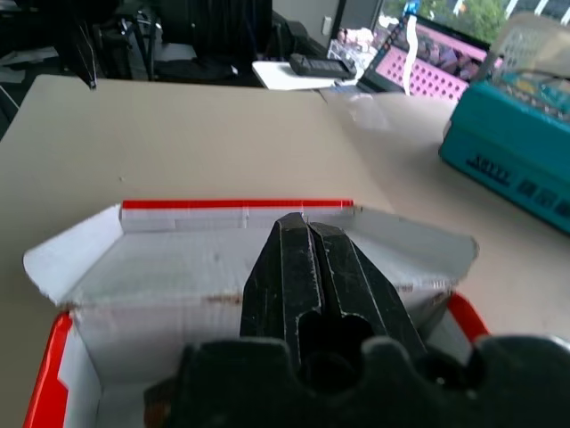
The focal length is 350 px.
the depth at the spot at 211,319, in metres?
Around 0.168 metres.
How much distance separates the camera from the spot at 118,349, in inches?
Close to 6.7 inches.
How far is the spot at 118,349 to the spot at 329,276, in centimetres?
About 14.6 centimetres apart.
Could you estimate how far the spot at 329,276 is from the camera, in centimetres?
6.8 centimetres.
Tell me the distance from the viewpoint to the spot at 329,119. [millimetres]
I'd say 495 millimetres.
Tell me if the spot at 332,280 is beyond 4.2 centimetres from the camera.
Yes
